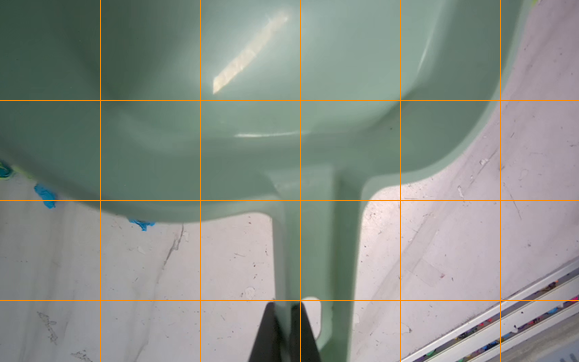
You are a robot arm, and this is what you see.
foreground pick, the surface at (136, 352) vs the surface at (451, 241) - The surface at (451, 241).
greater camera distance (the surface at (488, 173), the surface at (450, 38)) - The surface at (488, 173).
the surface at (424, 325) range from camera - 26.3cm.
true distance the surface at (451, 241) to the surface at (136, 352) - 39.4cm.
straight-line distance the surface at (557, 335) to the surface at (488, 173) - 20.7cm.
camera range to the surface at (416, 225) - 23.8cm.
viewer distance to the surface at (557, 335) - 26.2cm.
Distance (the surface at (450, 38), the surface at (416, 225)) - 19.0cm.
